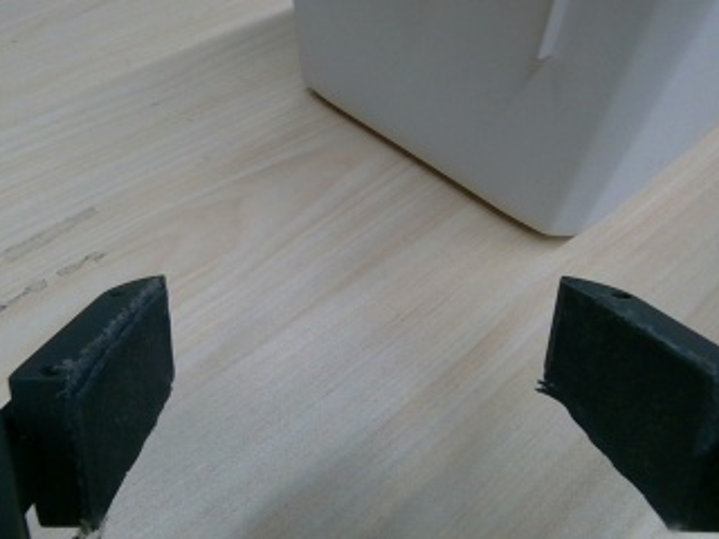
Need the farther of the surface at (x=88, y=454) and the surface at (x=140, y=252) from the camera. the surface at (x=140, y=252)
the depth at the surface at (x=183, y=162)? approx. 8.5 inches
If you stretched a string from the surface at (x=88, y=454) straight to the surface at (x=205, y=281), how long would it be? approx. 4.5 inches
Distance between the surface at (x=183, y=162) and the surface at (x=140, y=252) please approx. 2.1 inches
Report the depth value at the surface at (x=196, y=43). approx. 11.2 inches
